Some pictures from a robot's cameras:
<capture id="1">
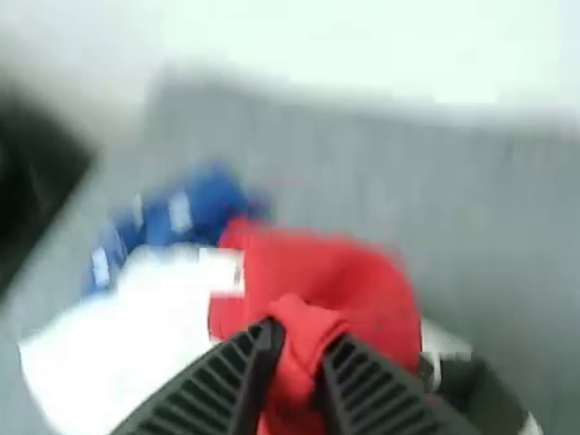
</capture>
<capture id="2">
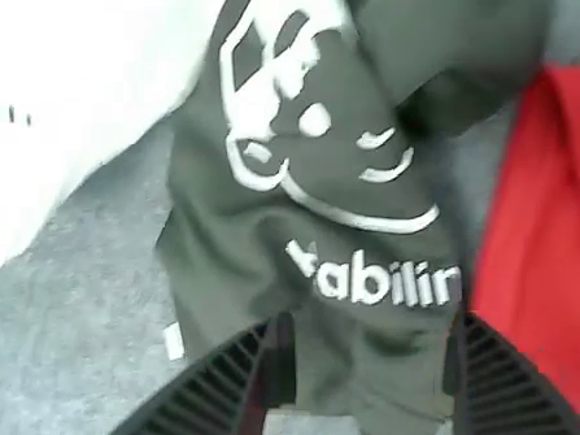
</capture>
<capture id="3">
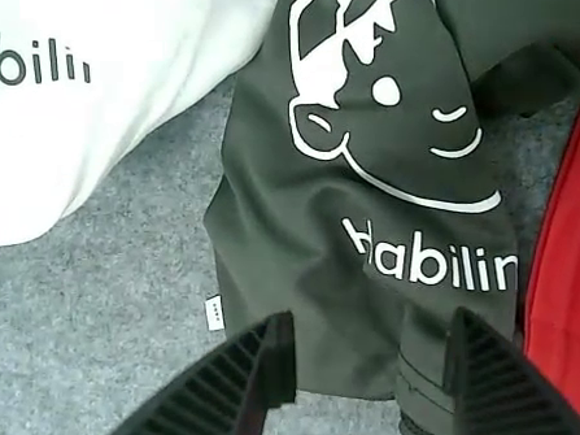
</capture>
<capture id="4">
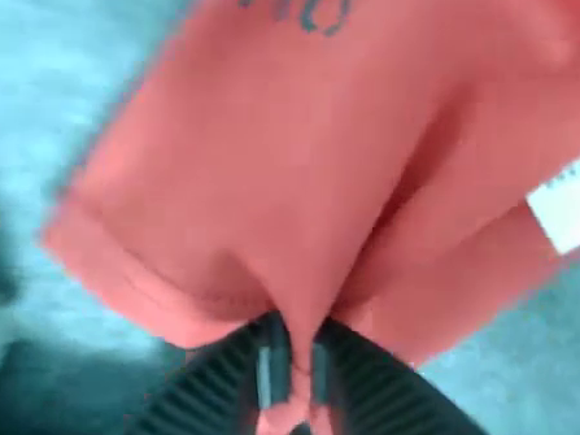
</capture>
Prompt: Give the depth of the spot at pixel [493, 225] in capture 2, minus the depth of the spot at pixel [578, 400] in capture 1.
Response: -10.4cm

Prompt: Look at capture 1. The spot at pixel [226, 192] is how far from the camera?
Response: 47.6cm

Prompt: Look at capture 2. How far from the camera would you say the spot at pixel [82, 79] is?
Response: 22.4cm

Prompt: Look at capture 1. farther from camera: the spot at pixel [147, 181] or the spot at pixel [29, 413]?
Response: The spot at pixel [147, 181]

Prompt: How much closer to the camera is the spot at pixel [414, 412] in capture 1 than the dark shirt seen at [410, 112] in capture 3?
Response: 11.9cm

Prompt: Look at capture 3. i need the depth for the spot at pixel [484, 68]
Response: 20.9cm

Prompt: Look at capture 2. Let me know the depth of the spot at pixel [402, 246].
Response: 21.9cm

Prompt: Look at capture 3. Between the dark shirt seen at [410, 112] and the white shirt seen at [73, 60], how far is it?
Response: 12.5cm

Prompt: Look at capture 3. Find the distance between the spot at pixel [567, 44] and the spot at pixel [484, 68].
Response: 3.2cm

